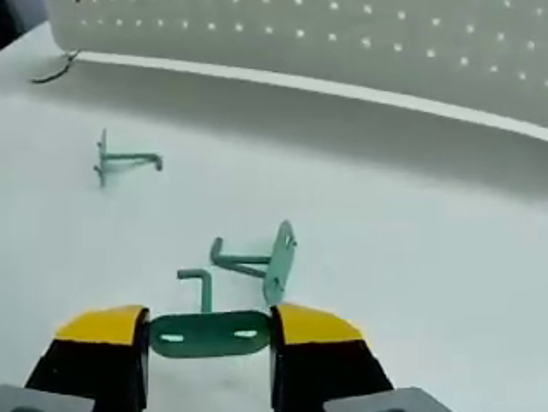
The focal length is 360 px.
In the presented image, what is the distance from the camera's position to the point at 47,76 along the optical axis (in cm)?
32.8

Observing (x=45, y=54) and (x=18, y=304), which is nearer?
(x=18, y=304)

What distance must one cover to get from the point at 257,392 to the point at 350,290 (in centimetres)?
6.7

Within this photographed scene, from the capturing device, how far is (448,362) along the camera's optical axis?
0.150m

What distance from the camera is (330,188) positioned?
22.2cm

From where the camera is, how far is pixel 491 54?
0.215 metres

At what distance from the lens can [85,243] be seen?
0.640 feet

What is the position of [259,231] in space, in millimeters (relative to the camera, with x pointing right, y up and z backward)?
(-8, -14, -203)

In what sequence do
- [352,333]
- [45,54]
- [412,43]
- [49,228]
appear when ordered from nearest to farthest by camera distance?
[352,333], [49,228], [412,43], [45,54]

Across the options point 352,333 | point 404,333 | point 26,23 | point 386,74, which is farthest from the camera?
point 26,23

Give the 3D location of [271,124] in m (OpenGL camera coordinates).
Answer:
(-0.001, 0.059, -0.261)

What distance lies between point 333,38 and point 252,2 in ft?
0.224

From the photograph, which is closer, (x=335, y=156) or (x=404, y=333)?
(x=404, y=333)

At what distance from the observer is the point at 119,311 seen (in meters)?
0.098

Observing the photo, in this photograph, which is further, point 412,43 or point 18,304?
point 412,43

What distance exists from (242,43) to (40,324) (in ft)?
0.833

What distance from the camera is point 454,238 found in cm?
19.5

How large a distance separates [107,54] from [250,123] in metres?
0.215

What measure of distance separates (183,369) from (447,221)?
0.163m

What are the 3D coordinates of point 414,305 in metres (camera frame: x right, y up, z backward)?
(0.072, -0.052, -0.171)

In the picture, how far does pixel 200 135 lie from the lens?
0.257 meters

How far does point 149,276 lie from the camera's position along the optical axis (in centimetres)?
18.4

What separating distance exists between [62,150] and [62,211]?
0.217 ft
